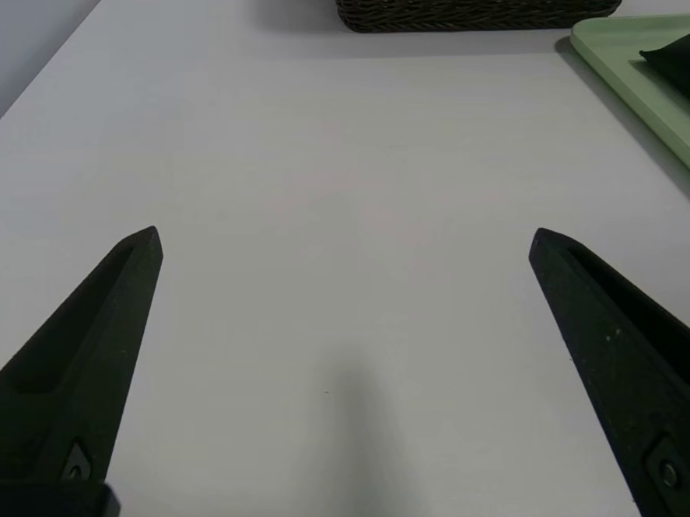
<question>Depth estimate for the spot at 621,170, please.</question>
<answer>298 mm</answer>
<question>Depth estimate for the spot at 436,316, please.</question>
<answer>222 mm</answer>
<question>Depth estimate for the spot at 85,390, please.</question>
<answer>75 mm</answer>
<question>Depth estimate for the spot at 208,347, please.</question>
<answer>207 mm</answer>
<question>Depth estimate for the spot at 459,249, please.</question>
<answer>250 mm</answer>
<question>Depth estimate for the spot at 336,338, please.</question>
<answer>212 mm</answer>
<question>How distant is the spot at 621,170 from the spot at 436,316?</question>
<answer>160 mm</answer>
